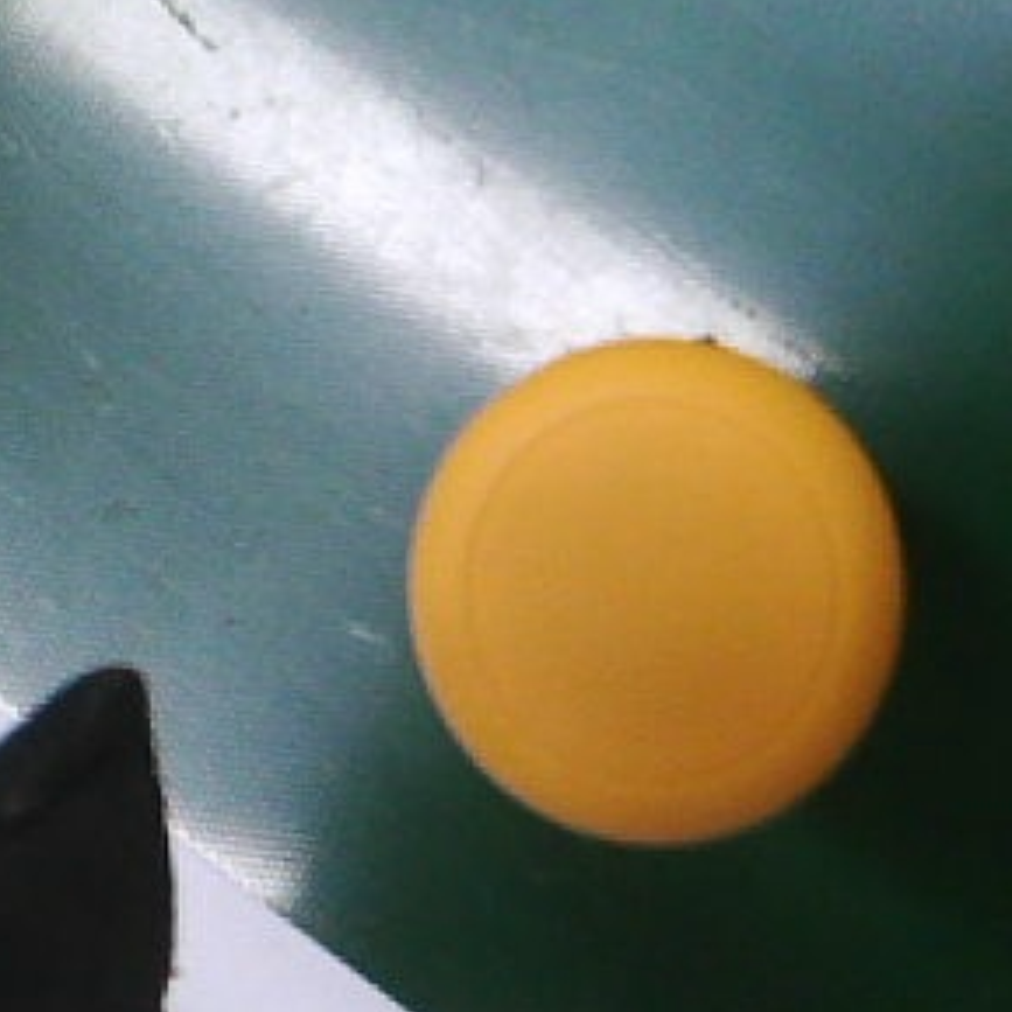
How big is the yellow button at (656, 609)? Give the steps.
True size: about 4.2 cm
Edge pixels: (656, 341), (656, 842)
Size in the image = 842 - 341 = 501 px
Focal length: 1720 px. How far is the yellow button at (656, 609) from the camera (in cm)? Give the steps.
Depth = focal length * true size / size in the image = 1720 * 4.2 / 501 = 14.4 cm
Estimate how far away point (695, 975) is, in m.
0.20
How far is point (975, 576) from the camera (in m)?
0.20
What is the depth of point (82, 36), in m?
0.21
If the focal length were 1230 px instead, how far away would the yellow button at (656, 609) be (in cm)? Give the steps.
Depth = focal length * true size / size in the image = 1230 * 4.2 / 501 = 10.3 cm
